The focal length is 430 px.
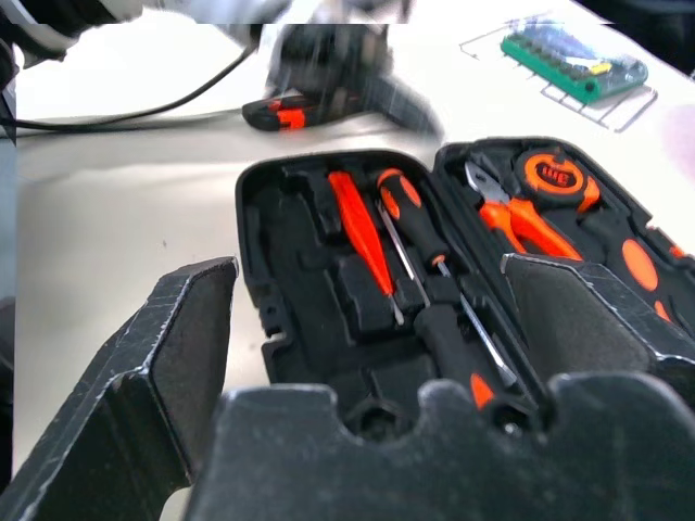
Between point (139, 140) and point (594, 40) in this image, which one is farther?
point (594, 40)

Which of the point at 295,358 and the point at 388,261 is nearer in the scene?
the point at 295,358

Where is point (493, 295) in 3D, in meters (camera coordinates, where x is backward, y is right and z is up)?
(-0.247, 0.085, -0.021)

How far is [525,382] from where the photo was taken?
21.7 cm

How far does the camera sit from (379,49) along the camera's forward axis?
305 mm

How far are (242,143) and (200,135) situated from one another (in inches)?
1.36

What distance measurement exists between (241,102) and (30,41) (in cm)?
15.3

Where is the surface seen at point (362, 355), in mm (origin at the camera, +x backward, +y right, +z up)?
(-221, 9, -50)

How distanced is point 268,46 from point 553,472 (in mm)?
310

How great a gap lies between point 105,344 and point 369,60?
29.4 centimetres

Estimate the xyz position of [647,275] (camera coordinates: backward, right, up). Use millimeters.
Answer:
(-263, 186, -10)

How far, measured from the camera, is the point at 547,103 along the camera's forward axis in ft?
1.501

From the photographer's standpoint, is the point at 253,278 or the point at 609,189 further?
the point at 609,189

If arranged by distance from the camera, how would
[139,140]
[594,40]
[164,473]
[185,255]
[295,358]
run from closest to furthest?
[164,473] < [295,358] < [185,255] < [139,140] < [594,40]

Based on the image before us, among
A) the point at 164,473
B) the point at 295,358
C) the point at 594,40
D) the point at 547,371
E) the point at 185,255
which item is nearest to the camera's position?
the point at 164,473

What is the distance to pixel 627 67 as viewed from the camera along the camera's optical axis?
456 millimetres

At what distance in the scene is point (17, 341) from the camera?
0.214m

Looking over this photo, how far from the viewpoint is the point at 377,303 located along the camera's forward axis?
236 millimetres

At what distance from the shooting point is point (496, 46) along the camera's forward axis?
21.06 inches

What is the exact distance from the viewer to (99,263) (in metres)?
0.250

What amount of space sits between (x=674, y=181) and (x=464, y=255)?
266 mm

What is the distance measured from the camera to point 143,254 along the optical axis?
0.845ft
